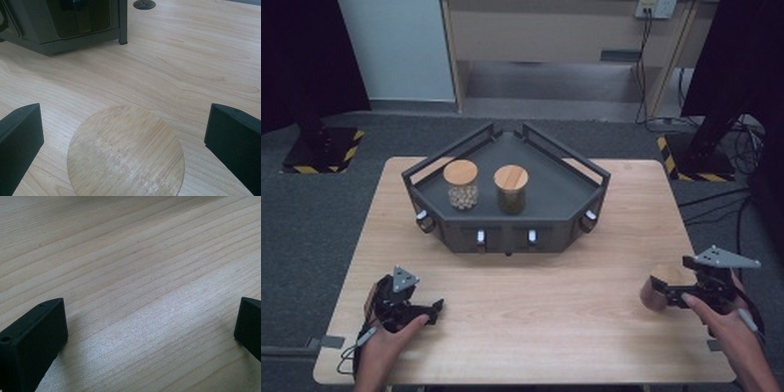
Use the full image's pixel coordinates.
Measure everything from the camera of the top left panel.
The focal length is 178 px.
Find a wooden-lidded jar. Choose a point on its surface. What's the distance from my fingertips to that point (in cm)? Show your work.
Where the fingertips would meet: at (122, 108), depth ≈ 11.2 cm
Wooden-lidded jar: at (126, 150), depth ≈ 10.0 cm
Ahead = object depth - fingertip depth = 10.0 - 11.2 = -1.2 cm
Right of the fingertips ≈ 0.1 cm
Down from the fingertips ≈ 2.3 cm
Distance = √(ahead² + right² + down²) = √((-1.2)² + 0.1² + 2.3²) = 2.6 cm
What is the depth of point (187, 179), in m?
0.168
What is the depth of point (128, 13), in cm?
36.1
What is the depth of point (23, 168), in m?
0.076
